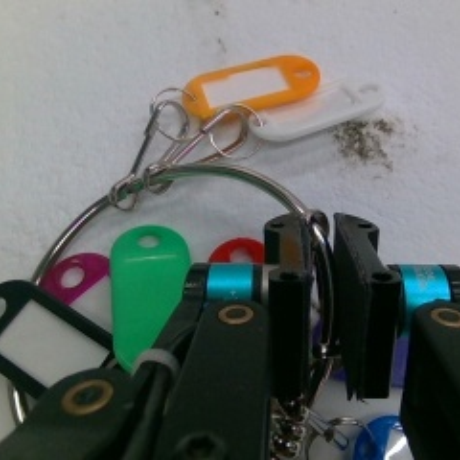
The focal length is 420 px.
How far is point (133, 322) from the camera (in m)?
0.089
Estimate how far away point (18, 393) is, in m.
0.110
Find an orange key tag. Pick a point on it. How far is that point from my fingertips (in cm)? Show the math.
Where the fingertips would meet: at (313, 257), depth ~ 11.4 cm
Orange key tag: at (265, 83), depth ~ 13.6 cm
Forward = object depth - fingertip depth = 13.6 - 11.4 = 2.2 cm
Right of the fingertips ~ -1.4 cm
Down from the fingertips ~ -5.5 cm
Straight-line distance = sqrt(forward**2 + right**2 + down**2) = sqrt(2.2**2 + (-1.4)**2 + (-5.5)**2) = 6.1 cm
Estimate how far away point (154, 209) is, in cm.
13.0
